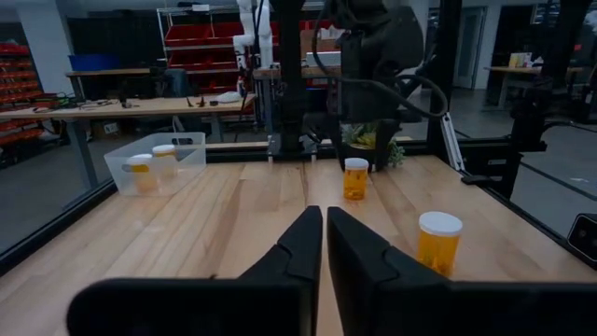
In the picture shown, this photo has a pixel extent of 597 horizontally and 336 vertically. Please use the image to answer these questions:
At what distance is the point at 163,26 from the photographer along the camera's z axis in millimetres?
3566

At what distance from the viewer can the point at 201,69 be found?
346.3 centimetres

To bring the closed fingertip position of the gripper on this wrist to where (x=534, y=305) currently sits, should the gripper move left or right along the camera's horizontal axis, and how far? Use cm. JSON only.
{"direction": "right", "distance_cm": 1.8}

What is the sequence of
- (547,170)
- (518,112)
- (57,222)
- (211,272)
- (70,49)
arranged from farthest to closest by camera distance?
1. (70,49)
2. (547,170)
3. (518,112)
4. (57,222)
5. (211,272)

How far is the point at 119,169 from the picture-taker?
0.579 m

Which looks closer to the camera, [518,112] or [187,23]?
[518,112]

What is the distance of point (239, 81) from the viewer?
2.304 metres

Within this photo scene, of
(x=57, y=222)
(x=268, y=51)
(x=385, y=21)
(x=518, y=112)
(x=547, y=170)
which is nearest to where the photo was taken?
(x=385, y=21)

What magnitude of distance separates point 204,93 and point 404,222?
3392mm

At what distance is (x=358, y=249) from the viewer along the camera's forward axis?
7.2 cm

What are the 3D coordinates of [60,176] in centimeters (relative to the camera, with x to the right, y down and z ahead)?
(-226.0, 6.1, 280.3)

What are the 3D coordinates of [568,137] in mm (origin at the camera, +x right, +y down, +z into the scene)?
(3037, -370, 3390)

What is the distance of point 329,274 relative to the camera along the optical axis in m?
0.363

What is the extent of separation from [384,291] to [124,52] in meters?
4.450

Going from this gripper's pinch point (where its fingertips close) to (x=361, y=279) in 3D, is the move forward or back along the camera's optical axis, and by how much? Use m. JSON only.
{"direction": "back", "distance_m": 0.041}

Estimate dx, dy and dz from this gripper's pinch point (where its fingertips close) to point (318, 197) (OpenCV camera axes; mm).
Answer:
(22, 31, 450)

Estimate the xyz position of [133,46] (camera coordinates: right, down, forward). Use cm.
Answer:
(-203.3, -151.0, 364.1)

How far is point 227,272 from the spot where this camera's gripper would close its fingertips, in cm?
30.1

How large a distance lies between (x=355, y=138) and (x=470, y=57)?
5152 millimetres

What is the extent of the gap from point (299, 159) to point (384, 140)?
12.09 inches

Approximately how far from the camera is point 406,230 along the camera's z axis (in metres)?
0.444

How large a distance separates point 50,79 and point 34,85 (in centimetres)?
25.6

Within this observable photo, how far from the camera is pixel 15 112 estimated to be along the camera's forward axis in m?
2.116

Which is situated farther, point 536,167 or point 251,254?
point 536,167

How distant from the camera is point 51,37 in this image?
3.494 meters

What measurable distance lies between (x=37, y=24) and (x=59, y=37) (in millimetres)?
242

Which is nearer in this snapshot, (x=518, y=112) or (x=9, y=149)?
(x=518, y=112)
